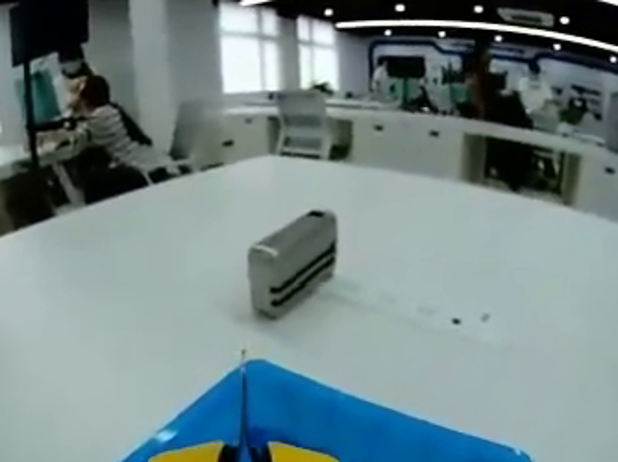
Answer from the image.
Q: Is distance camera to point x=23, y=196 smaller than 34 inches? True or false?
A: False.
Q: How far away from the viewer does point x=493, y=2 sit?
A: Estimated at 450.5 centimeters.
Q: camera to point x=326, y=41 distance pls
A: Estimated at 578.4 centimeters.
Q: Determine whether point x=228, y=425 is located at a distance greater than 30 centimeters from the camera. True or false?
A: False.
